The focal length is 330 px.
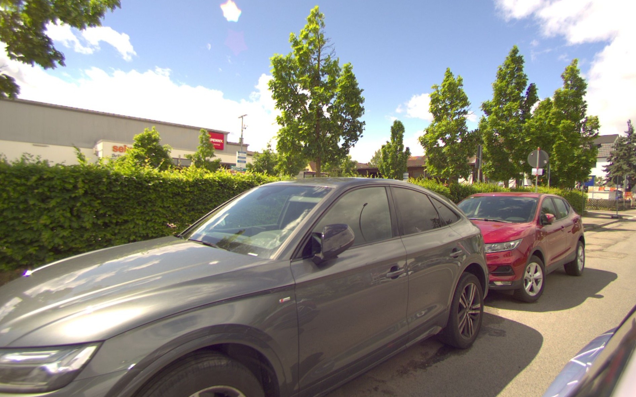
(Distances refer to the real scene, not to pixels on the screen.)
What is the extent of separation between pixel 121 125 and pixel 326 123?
3569 cm

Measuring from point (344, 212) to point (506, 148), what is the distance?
16.6 m

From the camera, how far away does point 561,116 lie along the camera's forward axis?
75.9ft

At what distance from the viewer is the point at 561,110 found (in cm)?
2306

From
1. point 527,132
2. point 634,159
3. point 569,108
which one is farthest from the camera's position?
point 634,159

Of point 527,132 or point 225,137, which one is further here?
point 225,137

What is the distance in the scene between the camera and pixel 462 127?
12950 mm

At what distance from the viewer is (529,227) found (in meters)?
4.92

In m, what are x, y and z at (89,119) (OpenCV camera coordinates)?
(-23.58, -7.83, 34.05)

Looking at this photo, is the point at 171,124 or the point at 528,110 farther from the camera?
the point at 171,124

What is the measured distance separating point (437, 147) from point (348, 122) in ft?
21.2

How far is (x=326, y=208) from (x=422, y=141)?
12.0m

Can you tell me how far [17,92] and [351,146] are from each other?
672 centimetres

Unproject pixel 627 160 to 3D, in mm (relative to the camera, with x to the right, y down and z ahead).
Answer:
(46261, -5448, 50541)

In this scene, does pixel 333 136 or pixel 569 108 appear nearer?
pixel 333 136

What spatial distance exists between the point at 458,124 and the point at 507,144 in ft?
16.6

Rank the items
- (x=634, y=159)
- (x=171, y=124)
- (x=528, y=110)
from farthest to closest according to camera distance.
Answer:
(x=634, y=159) > (x=171, y=124) > (x=528, y=110)

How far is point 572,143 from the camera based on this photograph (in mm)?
24756

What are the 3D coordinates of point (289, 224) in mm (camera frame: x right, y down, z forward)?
(-330, 284, 3787)

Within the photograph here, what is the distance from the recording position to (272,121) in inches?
363

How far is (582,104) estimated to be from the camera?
76.5 feet

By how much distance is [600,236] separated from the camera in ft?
41.1

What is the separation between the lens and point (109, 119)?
116 ft
